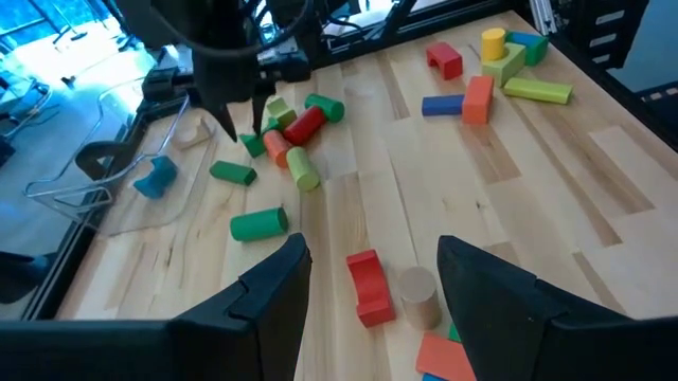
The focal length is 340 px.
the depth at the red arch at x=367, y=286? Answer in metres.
0.325 m
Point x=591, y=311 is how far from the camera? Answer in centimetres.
6.0 cm
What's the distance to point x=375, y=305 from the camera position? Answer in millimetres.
291 mm
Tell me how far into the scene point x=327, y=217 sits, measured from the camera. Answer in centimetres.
40.5 cm
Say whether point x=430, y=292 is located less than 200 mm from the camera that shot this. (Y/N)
N
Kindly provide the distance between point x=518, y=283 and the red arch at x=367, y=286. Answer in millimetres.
262 mm
